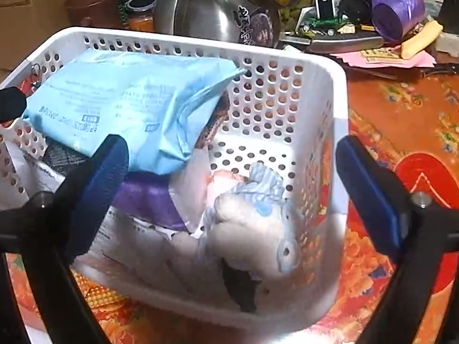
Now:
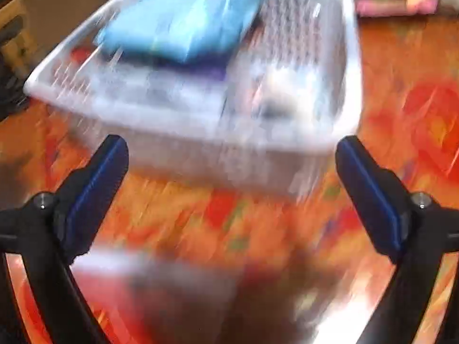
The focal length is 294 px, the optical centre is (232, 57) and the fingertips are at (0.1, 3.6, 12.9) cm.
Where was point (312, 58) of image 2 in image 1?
[286, 128]
